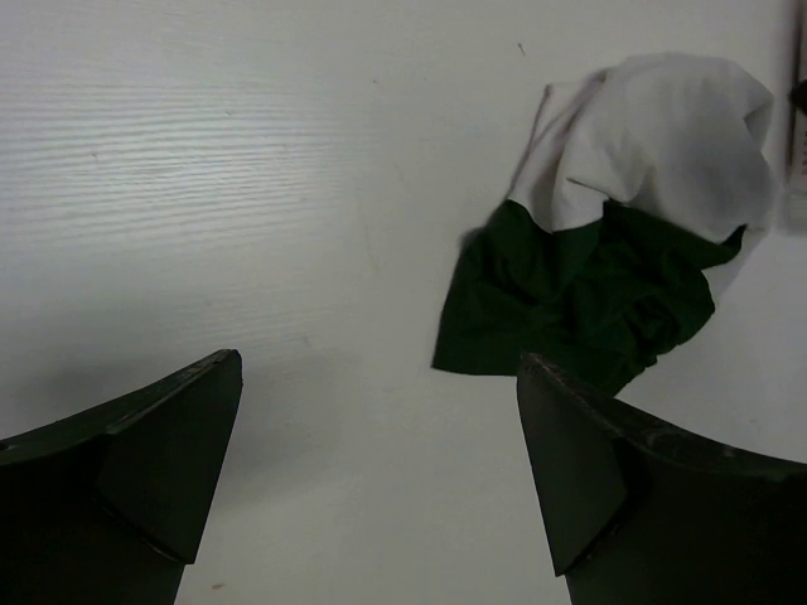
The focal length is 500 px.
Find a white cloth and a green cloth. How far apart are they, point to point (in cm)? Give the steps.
White cloth: pixel (660, 135), depth ≈ 34.0 cm
Green cloth: pixel (598, 296), depth ≈ 36.9 cm
Gap in the image plane ≈ 11.6 cm
Depth gap = 36.9 - 34.0 = 2.9 cm
Total distance = √(gap in the image plane² + depth gap²) = √(11.6² + 2.9²) = 12.0 cm
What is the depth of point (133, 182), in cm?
24.4
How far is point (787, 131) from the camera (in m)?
0.555
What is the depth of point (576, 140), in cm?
33.8
